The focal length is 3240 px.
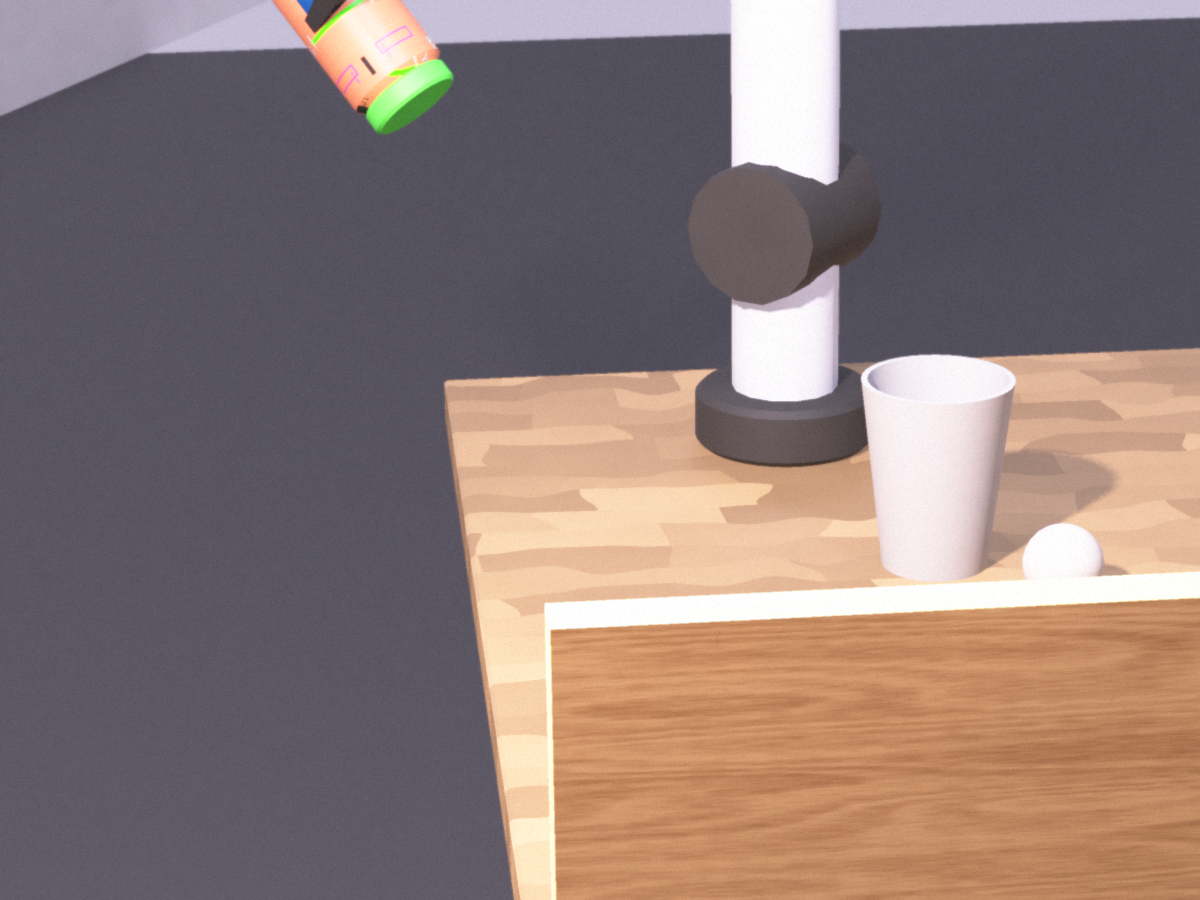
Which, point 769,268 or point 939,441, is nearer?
point 939,441

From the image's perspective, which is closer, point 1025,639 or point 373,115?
point 1025,639

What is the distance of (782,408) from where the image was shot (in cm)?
191.0

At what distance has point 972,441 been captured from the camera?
67.36 inches

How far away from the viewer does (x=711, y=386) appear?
1.950 metres

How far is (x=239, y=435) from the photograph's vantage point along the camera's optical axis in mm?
3970

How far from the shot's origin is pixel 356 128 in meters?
5.415

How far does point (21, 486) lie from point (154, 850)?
990 mm

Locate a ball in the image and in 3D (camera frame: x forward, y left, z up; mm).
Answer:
(1063,554), at (1688, -241, -54)

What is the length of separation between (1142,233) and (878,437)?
310.8 cm

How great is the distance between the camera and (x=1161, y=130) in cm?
532.5

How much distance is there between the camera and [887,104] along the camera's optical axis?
217.32 inches

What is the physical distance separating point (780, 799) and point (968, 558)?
762mm

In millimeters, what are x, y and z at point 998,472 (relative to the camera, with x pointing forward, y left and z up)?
(1737, -214, -12)

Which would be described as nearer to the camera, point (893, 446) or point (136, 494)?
point (893, 446)

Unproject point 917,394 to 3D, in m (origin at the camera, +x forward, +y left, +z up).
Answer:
(1.776, -0.174, 0.030)

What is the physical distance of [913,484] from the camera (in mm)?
1723

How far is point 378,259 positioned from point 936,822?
3723 millimetres
